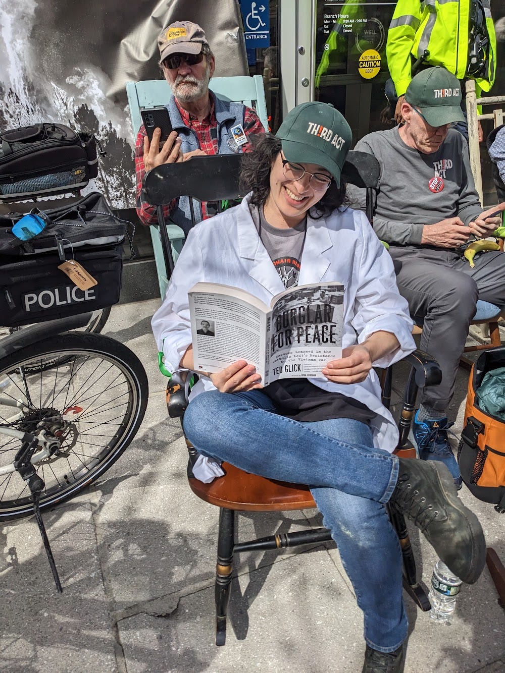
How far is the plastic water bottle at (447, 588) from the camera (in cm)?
169.5
